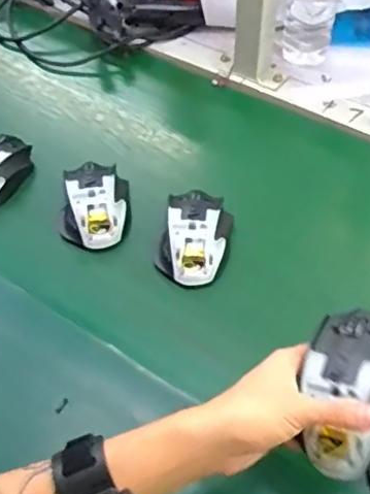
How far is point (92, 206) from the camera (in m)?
0.639
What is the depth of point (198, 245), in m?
0.611
